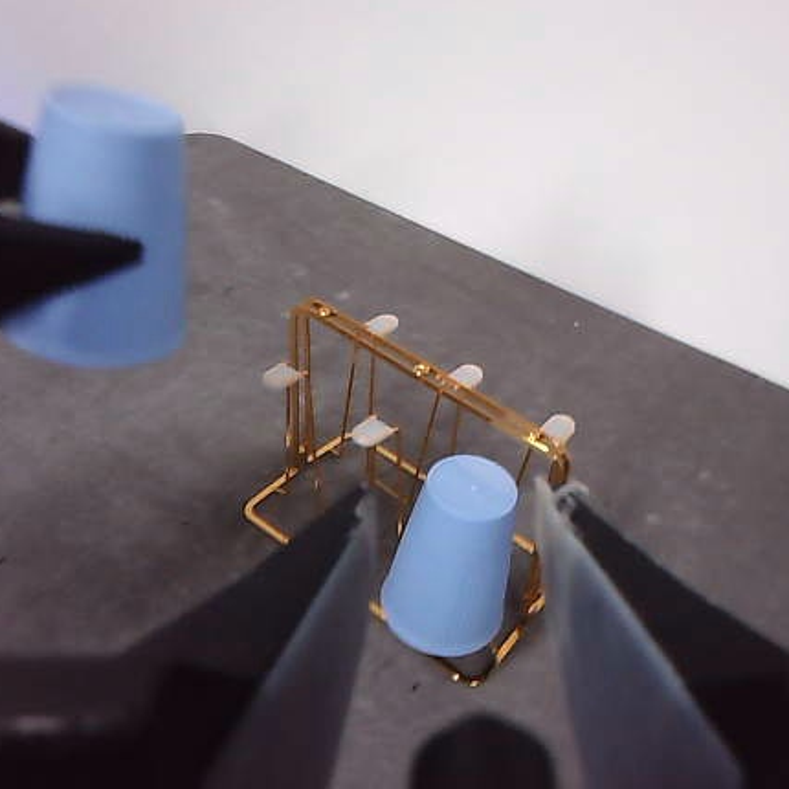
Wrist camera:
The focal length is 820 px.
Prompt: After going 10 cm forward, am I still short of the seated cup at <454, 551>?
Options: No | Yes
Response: Yes

